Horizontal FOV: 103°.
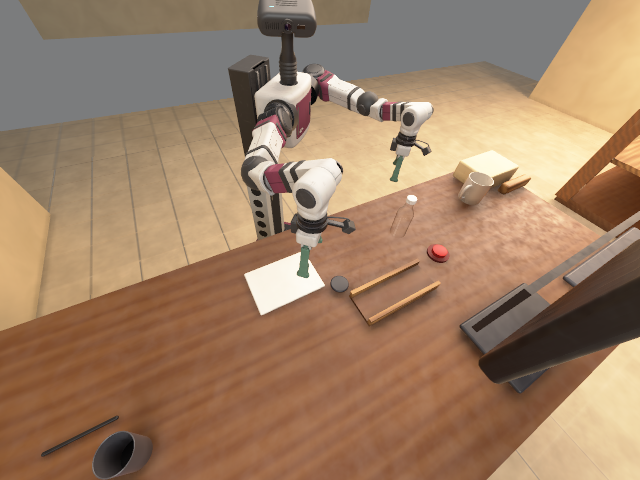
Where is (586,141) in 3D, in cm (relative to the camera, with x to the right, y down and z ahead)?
(359.8, -133.0, 343.2)

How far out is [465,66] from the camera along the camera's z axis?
5270mm

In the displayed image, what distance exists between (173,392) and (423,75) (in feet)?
19.24

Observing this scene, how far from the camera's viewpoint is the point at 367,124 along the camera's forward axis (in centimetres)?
338.6

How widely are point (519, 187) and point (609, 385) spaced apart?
134.8 cm

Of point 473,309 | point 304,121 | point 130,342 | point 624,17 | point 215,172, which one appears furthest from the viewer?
point 624,17

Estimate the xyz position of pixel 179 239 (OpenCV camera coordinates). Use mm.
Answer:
(-1097, -4, 1985)

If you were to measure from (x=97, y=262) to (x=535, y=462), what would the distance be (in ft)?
9.36

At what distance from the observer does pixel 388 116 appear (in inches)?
37.48

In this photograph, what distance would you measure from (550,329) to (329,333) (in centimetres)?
50.5

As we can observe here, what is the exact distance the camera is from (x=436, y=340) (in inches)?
29.09

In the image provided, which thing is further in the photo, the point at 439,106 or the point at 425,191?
the point at 439,106

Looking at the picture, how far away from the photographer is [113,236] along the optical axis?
1967mm

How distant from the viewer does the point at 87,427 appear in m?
0.57

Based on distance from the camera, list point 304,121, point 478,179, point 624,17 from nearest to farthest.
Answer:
1. point 304,121
2. point 478,179
3. point 624,17

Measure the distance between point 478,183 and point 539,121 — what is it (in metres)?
3.93

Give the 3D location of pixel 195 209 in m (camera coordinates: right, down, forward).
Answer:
(-1.079, -0.264, 2.202)

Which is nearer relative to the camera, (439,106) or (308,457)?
(308,457)

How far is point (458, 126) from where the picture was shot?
11.484 ft

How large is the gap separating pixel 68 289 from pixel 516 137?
4908 mm

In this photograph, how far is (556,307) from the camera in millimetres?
455

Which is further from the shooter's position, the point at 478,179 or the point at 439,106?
the point at 439,106

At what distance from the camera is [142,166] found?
2541 millimetres
